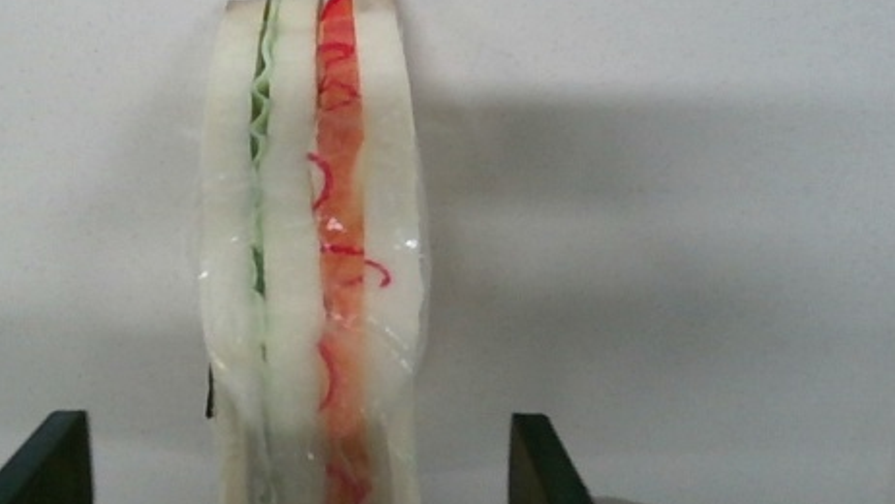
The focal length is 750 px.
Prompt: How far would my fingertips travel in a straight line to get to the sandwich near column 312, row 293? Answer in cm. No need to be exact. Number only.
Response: 3

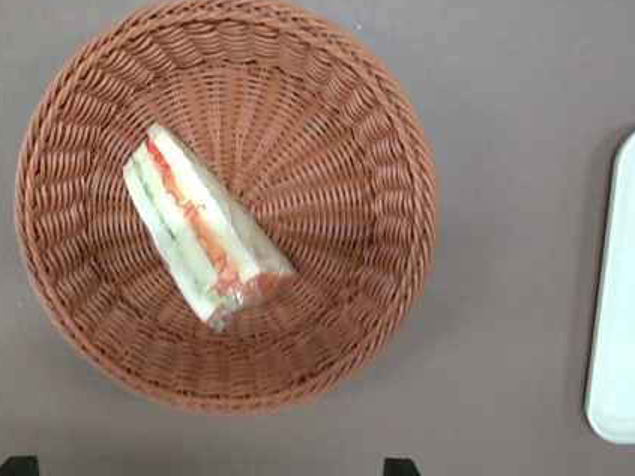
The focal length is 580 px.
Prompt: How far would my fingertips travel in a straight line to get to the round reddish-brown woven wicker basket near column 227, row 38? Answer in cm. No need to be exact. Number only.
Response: 31

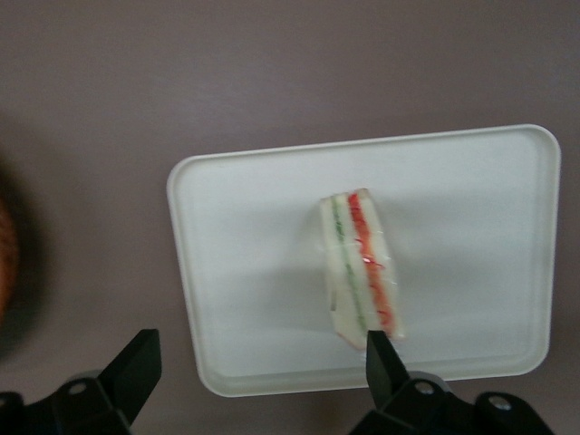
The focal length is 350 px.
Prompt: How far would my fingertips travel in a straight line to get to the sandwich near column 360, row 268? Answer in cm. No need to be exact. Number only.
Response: 16

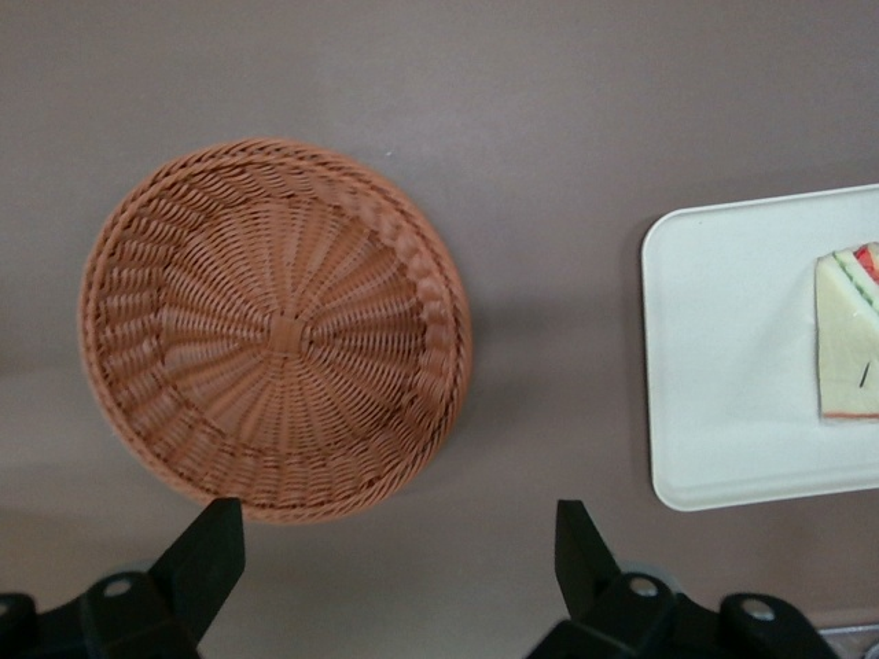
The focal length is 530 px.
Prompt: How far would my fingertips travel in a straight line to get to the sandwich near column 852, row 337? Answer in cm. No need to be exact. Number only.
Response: 42

